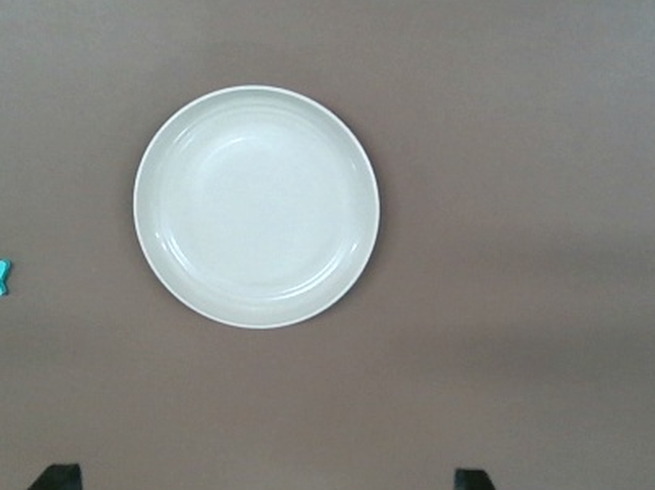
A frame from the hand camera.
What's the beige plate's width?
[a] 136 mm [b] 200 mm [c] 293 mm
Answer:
b
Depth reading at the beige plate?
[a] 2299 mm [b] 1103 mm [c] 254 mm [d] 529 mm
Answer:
d
